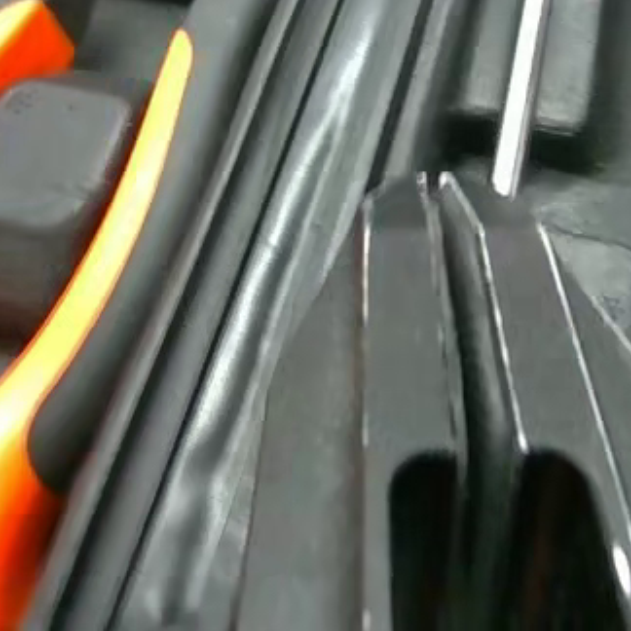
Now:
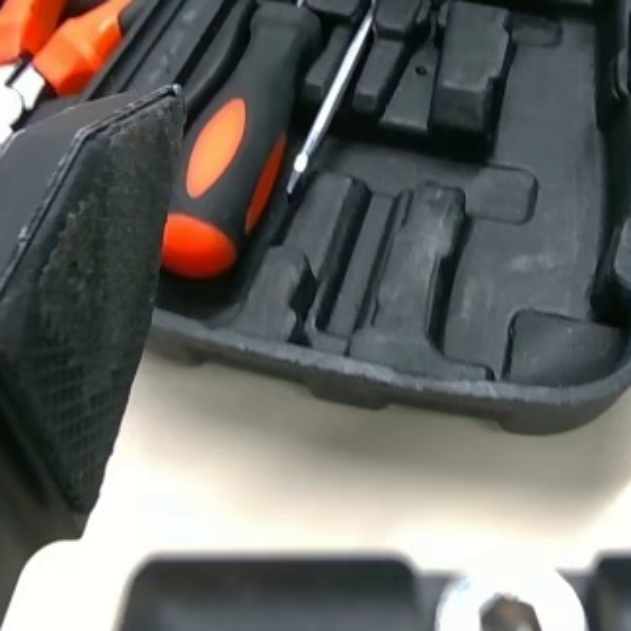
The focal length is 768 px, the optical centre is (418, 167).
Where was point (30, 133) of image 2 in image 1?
moved
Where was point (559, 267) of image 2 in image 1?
out of view
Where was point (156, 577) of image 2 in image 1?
on the gripper
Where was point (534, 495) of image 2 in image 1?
out of view
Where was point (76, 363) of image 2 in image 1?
on the gripper
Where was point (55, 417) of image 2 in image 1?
on the gripper
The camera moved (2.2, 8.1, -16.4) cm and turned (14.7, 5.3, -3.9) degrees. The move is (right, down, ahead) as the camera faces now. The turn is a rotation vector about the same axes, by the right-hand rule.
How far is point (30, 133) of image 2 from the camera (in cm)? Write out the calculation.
Same point in image 1: it moved, so can't triangulate
Depth ≈ 7.4 cm
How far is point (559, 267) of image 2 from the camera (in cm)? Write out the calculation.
Same point in image 1: out of view, so can't triangulate
Depth ≈ 20.3 cm
